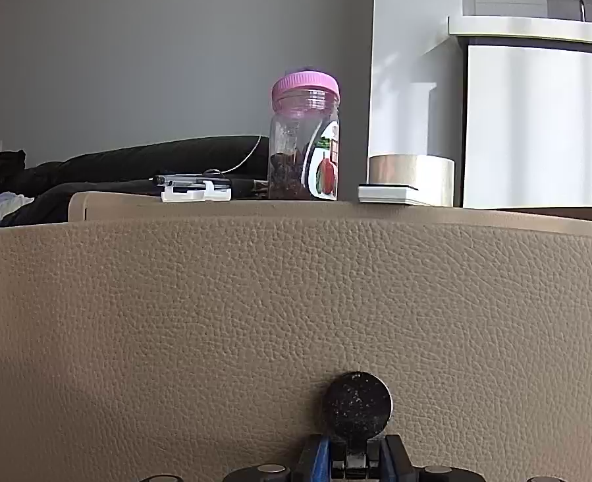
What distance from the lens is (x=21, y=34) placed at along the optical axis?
2.856m

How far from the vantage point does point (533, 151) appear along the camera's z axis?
1.008 m

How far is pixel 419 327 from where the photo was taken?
132 mm

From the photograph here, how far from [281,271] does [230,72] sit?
82.32 inches

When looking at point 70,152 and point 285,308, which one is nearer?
point 285,308

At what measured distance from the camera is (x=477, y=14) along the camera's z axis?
138.5 cm

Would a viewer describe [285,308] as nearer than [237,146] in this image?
Yes

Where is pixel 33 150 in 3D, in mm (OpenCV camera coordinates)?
(-1639, -627, 2741)

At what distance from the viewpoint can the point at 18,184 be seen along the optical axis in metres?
2.306

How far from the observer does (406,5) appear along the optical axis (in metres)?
1.237

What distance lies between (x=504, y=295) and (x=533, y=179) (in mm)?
1014

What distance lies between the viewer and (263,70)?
1.990m

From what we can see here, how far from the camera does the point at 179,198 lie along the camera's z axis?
1.334 ft

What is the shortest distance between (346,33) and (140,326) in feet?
6.234

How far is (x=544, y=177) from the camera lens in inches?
39.38

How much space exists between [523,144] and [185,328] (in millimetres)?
1062

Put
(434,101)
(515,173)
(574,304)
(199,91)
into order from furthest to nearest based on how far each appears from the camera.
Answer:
(199,91) → (434,101) → (515,173) → (574,304)

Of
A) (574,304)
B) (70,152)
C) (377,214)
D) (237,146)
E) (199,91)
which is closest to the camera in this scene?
(574,304)

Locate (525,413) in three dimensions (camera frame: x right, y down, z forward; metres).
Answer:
(0.069, 0.050, 0.130)

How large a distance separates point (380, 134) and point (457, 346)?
1.210m

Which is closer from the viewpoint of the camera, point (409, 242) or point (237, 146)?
point (409, 242)

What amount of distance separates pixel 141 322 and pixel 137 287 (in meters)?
0.011

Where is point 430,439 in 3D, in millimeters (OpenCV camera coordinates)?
(39, 58, 133)
